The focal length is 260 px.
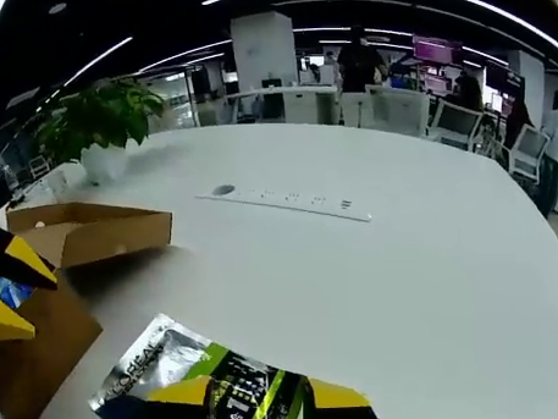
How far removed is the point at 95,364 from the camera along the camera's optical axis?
0.166 metres

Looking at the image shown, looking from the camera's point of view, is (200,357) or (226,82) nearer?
(200,357)

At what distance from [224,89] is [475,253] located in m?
6.111

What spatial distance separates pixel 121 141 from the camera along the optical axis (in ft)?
1.933

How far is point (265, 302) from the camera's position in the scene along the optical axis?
0.767 feet

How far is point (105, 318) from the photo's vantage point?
0.712ft

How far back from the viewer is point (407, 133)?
1786mm

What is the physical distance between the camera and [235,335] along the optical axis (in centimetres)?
20.2

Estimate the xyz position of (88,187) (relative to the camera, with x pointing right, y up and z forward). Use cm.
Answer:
(-57.3, 9.7, 63.5)

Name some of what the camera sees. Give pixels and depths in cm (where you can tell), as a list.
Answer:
- silver-and-green foil pouch (220, 404)
- open cardboard shoe box (79, 236): 17.6 cm
- potted plant (104, 117): 53.2 cm
- flush power strip (283, 199): 41.1 cm

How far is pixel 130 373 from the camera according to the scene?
15.9 centimetres

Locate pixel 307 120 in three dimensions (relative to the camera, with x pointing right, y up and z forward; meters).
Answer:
(0.350, 1.094, 3.007)

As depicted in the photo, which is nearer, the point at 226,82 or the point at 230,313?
the point at 230,313

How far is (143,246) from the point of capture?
26.1cm

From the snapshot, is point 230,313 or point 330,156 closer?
point 230,313

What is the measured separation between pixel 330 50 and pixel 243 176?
5.993m

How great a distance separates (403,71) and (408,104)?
3.543m

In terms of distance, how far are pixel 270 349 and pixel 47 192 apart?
3.677 ft
